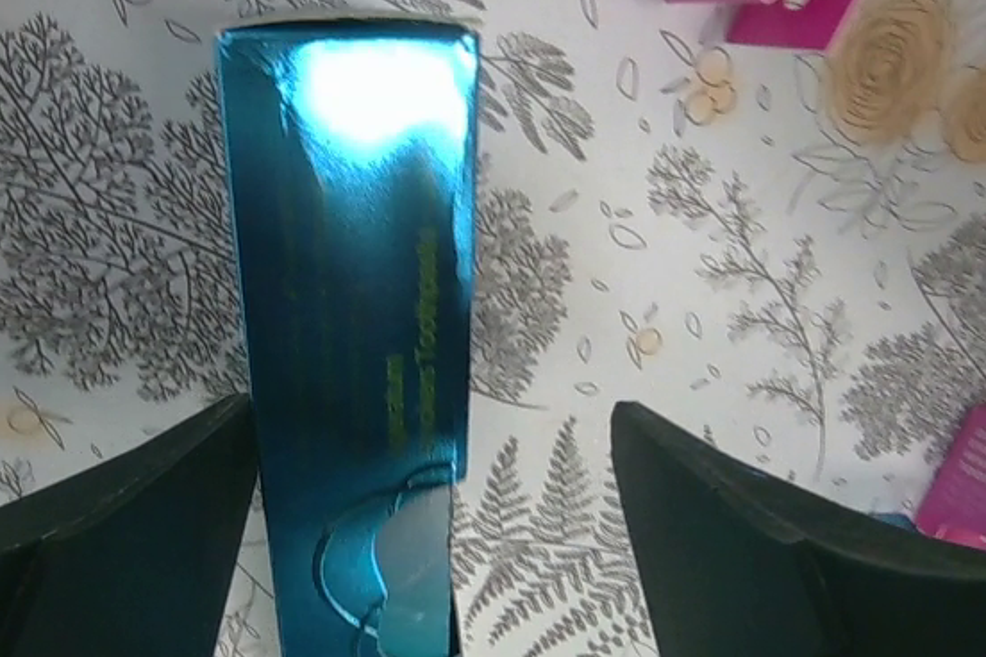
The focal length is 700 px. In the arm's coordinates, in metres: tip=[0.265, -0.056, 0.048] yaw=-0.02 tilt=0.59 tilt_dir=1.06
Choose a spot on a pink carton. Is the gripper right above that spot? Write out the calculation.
Pink carton: pixel (972, 507)
Going straight down, the gripper lands at: (433, 416)
Offset right in the image ≈ 0.195 m
Offset up in the image ≈ -0.070 m
Image right, in the arm's axes = (cos(yaw), sin(yaw)) = (cos(-0.02), sin(-0.02)) = (1.000, -0.020)
Image up, in the arm's axes = (-sin(yaw), cos(yaw)) = (0.020, 1.000)
Move = offset right × image right + offset up × image up = 0.195 × (1.000, -0.020) + (-0.070) × (0.020, 1.000) = (0.194, -0.074) m
Target = tip + move = (0.265, -0.056) + (0.194, -0.074) = (0.459, -0.130) m
Distance to move = √(0.194² + (-0.074)²) = 0.208 m
Lined up (within 0.02 m)? 0.208 ≥ 0.02, so no
